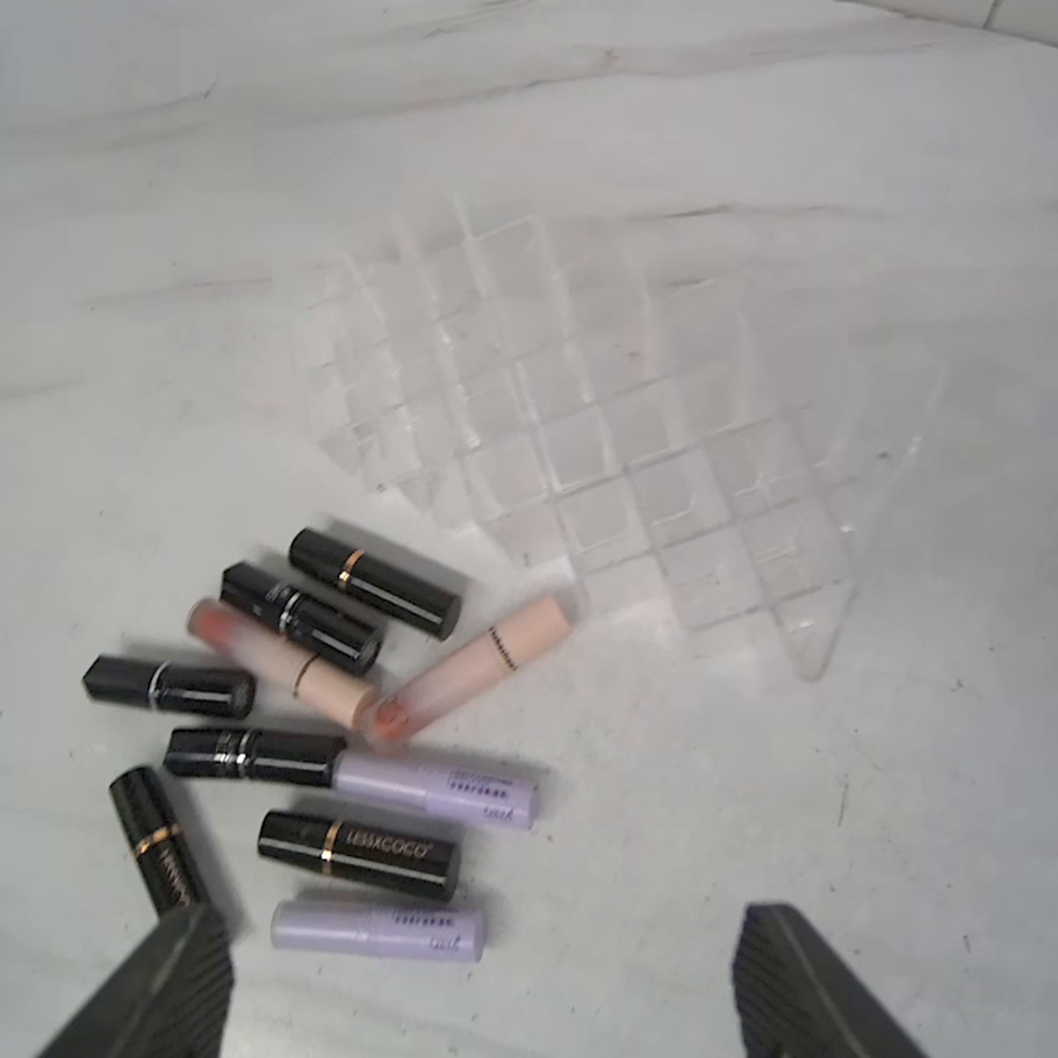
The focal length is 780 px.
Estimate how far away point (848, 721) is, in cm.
29.2
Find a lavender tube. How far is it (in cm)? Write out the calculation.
Position in the image: (362, 929)
Edge pixels: (271, 924), (482, 937)
Span in pixels = √((482 - 271)² + (937 - 924)²) = 211 px
Actual span ≈ 8.3 cm
Distance = focal length · actual span / span in pixels = 780 · 8.3 / 211 = 30.7 cm
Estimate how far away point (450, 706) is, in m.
0.318
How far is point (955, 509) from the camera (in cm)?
30.7
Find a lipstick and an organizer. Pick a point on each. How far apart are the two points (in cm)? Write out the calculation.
Lipstick: pixel (261, 755), depth ≈ 32.2 cm
Organizer: pixel (664, 431), depth ≈ 34.5 cm
Offset in the image plane ≈ 21.3 cm
Depth offset = 34.5 - 32.2 = 2.3 cm
Straight-line distance = √(offset in the image plane² + depth offset²) = √(21.3² + 2.3²) = 21.4 cm
